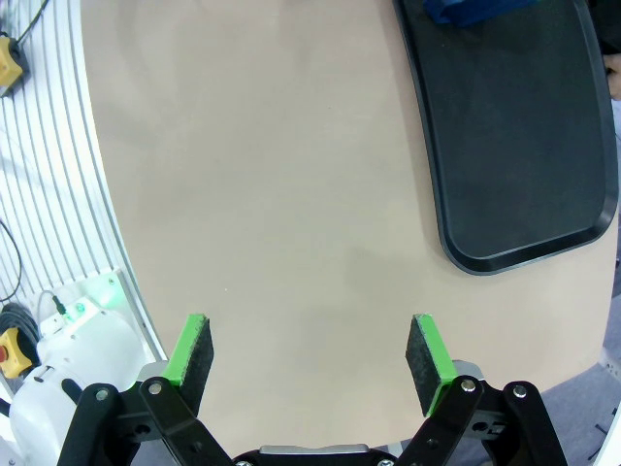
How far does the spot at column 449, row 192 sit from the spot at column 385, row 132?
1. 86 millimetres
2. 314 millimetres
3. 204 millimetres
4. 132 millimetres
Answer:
1. 86 millimetres
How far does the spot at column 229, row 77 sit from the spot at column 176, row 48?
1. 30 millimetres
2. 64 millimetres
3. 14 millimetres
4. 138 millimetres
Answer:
2. 64 millimetres
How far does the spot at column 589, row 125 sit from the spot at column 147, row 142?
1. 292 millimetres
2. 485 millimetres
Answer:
2. 485 millimetres
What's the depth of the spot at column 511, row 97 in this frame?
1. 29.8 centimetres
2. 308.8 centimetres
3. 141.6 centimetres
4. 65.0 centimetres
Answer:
1. 29.8 centimetres
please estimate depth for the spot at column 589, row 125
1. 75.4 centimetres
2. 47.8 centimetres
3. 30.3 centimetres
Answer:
3. 30.3 centimetres
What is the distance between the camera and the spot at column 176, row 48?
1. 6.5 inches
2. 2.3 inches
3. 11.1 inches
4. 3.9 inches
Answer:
3. 11.1 inches
